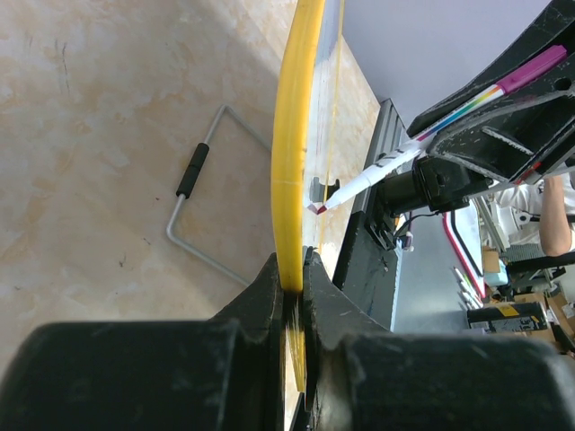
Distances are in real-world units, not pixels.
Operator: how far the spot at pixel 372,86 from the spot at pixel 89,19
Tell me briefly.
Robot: They're about 24.8 in apart.
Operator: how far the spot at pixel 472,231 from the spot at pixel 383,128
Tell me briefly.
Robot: They're about 23.8 in apart.
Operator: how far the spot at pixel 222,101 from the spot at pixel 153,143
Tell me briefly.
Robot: They're about 3.9 in apart.
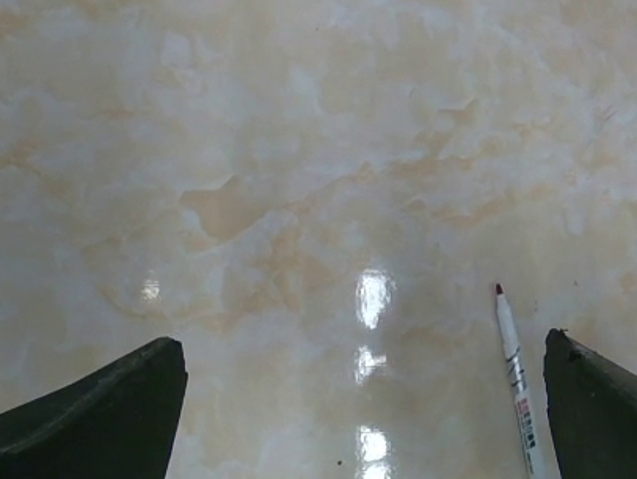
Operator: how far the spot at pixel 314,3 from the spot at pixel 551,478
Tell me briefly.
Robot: They're about 11.9 in apart.
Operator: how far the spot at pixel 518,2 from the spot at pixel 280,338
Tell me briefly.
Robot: They're about 9.7 in apart.
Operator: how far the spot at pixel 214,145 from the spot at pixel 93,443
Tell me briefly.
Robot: They're about 8.7 in apart.
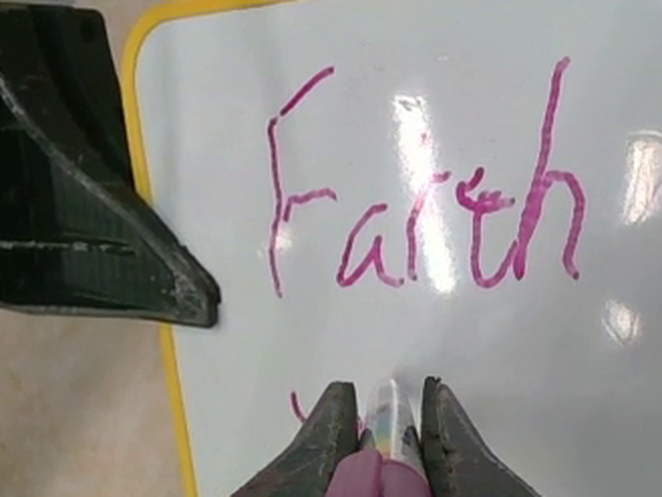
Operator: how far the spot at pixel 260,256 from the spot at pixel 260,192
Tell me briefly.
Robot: They're about 0.8 in apart.
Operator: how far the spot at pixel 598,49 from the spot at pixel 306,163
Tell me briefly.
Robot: They're about 3.5 in apart.
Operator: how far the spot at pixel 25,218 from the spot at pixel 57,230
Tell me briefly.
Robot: They're about 0.5 in apart.
